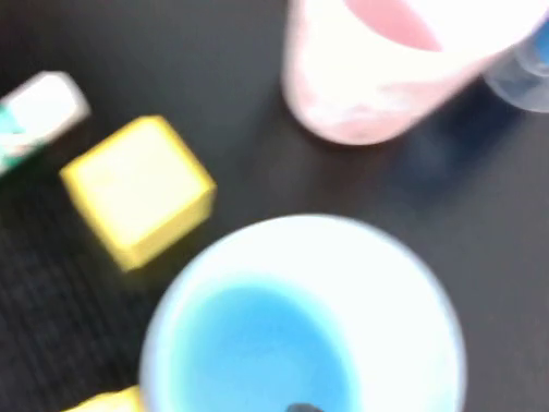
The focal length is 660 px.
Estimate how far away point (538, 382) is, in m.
0.271
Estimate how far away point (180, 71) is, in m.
0.299
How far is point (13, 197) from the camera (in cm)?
27.9
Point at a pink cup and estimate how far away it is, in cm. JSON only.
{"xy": [370, 64], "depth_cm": 21.7}
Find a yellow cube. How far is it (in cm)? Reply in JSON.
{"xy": [141, 190], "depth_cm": 24.4}
